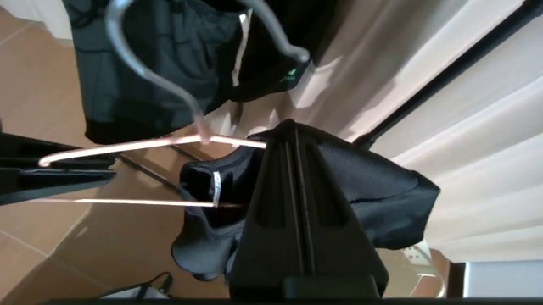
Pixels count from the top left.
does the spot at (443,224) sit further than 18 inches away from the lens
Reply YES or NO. YES
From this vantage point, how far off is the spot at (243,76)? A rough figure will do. 23 inches
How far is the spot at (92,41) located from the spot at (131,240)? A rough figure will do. 34 inches
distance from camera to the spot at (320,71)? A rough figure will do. 30 inches
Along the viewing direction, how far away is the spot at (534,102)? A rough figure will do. 23 inches
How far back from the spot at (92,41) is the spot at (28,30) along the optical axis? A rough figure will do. 35 inches
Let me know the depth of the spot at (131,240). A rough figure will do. 42 inches
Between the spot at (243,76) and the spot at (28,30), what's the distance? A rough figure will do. 57 inches
